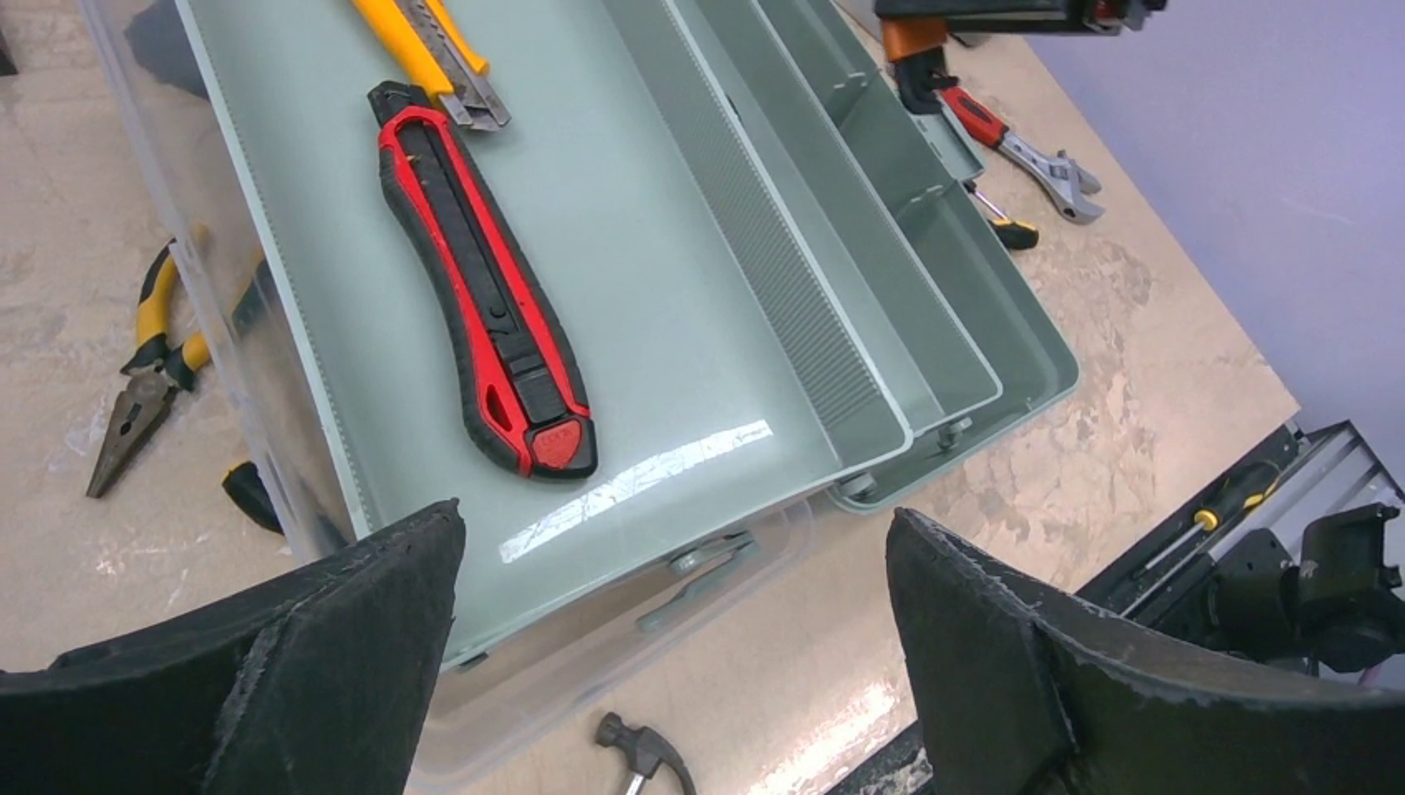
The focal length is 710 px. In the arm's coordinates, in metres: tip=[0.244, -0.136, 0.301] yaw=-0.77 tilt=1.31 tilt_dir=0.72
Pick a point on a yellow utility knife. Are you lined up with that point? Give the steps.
Yellow utility knife: pixel (451, 90)
Spot straight below the gripper: (621, 581)
Gap right in the image ≈ -0.074 m
Gap up in the image ≈ 0.177 m
Image right, in the arm's axes = (cos(yaw), sin(yaw)) = (cos(-0.77), sin(-0.77)) = (0.718, -0.696)
Image up, in the arm's axes = (-sin(yaw), cos(yaw)) = (0.696, 0.718)
Move = gap right * image right + gap up * image up = -0.074 * (0.718, -0.696) + 0.177 * (0.696, 0.718) = (0.070, 0.179) m
Target = tip + move = (0.244, -0.136) + (0.070, 0.179) = (0.314, 0.043) m
Length of the move = sqrt(0.070^2 + 0.179^2) = 0.192 m
Lined up (within 0.02 m)? 0.192 >= 0.02, so no
